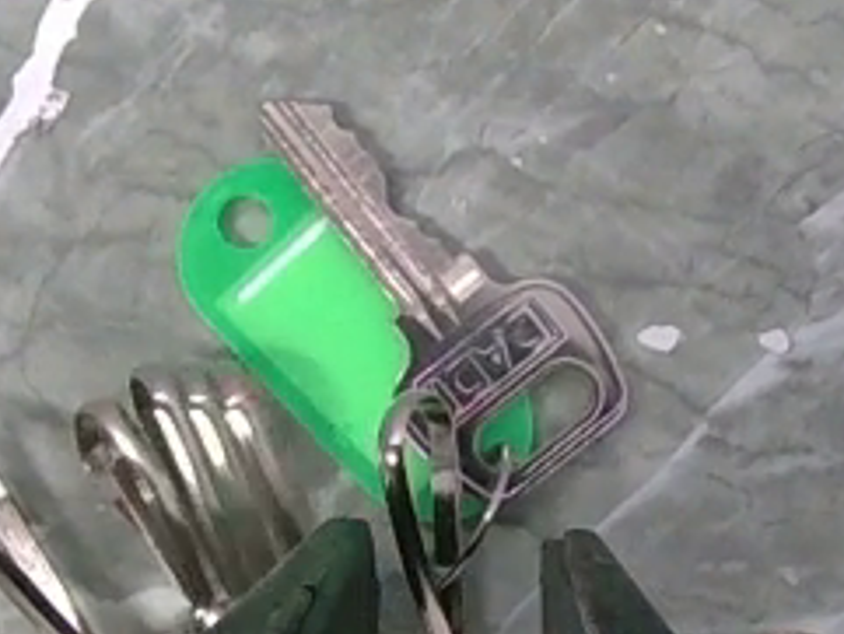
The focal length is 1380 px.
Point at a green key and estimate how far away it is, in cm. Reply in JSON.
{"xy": [278, 281], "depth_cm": 15.9}
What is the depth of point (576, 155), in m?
0.161
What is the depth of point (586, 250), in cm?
16.0
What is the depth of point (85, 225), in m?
0.160
